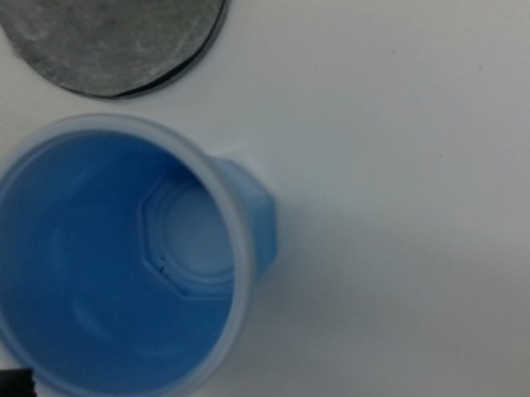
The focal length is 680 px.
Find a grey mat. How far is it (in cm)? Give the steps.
Location: (110, 23)
Endpoints: (2, 28), (219, 28)
Apparent span = 219 - 2 = 217 px
Real span ≈ 7.8 cm
Depth = focal length * real span / apparent span = 680 * 7.8 / 217 = 24.4 cm
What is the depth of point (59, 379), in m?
0.189
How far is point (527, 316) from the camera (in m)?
0.220
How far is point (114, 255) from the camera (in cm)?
22.2
